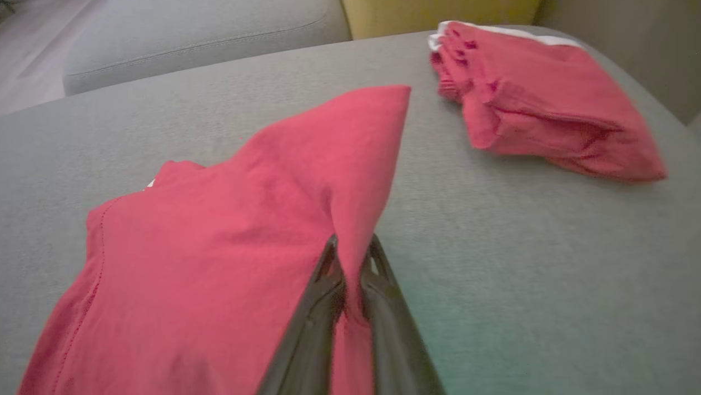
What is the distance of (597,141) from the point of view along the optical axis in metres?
0.186

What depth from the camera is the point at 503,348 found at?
144 millimetres

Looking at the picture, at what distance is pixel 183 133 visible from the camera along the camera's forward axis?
0.841 ft

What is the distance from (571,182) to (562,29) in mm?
390

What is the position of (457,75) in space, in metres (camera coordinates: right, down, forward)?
(0.086, -0.098, 0.228)

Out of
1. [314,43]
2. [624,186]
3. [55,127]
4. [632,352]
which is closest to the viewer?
[632,352]

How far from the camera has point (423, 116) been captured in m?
0.248

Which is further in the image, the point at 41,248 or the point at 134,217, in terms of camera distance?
the point at 41,248

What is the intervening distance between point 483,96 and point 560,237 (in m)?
0.108

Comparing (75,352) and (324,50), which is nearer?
(75,352)

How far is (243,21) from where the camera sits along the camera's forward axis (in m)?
0.491

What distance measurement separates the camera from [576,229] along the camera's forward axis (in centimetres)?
17.9

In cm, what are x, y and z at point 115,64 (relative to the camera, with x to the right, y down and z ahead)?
(-41.6, -23.6, 48.4)

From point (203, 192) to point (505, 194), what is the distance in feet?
0.674

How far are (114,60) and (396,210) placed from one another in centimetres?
59.3

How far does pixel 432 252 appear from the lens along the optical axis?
176 mm

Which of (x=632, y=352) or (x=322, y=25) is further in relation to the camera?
(x=322, y=25)

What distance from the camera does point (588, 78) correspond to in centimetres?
21.6

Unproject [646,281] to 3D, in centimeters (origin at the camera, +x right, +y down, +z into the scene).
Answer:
(18.2, 5.1, 15.7)

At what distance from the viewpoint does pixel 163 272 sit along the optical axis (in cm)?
14.5

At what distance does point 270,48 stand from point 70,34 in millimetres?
1942

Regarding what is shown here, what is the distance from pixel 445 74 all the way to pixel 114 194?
0.295m

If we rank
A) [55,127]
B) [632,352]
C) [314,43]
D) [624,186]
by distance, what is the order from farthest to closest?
1. [314,43]
2. [55,127]
3. [624,186]
4. [632,352]
